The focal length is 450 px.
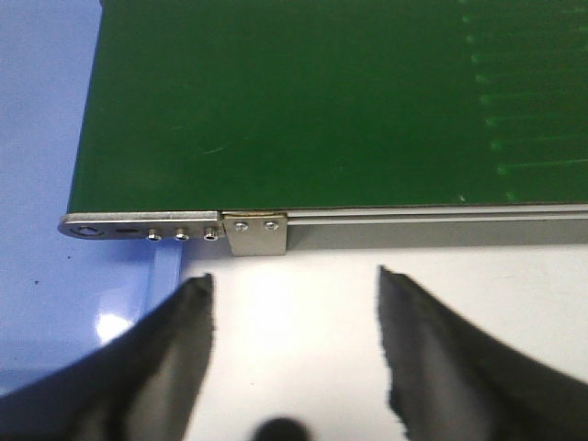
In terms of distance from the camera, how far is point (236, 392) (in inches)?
10.22

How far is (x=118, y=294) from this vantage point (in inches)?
10.77

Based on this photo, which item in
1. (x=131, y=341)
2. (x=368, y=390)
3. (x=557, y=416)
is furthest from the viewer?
(x=368, y=390)

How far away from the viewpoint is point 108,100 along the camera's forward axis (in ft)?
0.791

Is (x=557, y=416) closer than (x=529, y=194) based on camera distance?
Yes

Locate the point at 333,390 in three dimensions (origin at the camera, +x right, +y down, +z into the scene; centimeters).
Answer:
(2.2, 10.7, 26.0)

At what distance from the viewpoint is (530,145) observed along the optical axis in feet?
0.779

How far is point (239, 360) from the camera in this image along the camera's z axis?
26.7cm

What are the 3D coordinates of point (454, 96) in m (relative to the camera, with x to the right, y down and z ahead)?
(0.087, -0.057, 0.247)

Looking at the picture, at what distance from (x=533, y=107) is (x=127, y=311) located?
256 mm

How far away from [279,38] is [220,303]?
0.525 feet

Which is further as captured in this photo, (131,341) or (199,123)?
(199,123)

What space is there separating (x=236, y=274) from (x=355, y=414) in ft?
0.345

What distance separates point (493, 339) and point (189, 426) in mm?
208

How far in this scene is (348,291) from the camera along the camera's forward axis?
0.920 ft

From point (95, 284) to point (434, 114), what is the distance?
0.220m

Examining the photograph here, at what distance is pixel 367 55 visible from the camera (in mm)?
255

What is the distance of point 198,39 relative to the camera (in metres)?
0.256

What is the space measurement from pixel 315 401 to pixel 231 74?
188 millimetres

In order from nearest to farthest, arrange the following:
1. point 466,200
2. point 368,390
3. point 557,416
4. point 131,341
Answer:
point 557,416 → point 131,341 → point 466,200 → point 368,390

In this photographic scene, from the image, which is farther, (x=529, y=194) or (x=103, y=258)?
(x=103, y=258)

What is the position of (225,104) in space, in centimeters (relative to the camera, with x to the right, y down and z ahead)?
(-3.7, -5.2, 24.2)

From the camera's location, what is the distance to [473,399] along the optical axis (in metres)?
0.064
